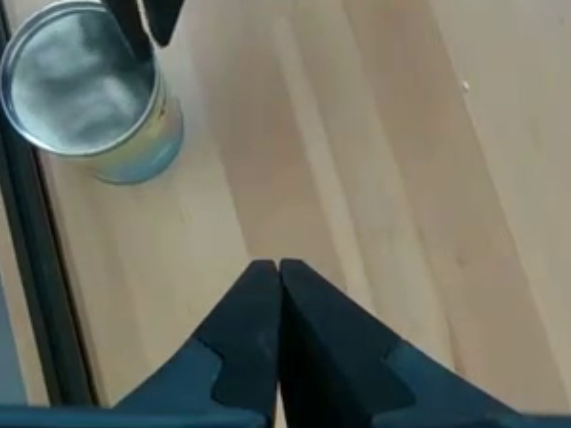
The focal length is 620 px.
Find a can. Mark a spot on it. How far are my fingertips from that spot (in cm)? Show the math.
Where the fingertips would meet: at (272, 286), depth ≈ 11.0 cm
Can: at (88, 102), depth ≈ 26.3 cm
Ahead = object depth - fingertip depth = 26.3 - 11.0 = 15.3 cm
Right of the fingertips ≈ -6.4 cm
Down from the fingertips ≈ -5.1 cm
Distance = √(ahead² + right² + down²) = √(15.3² + (-6.4)² + (-5.1)²) = 17.4 cm
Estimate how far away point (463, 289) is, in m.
0.33
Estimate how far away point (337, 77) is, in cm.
35.5
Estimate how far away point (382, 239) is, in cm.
34.0
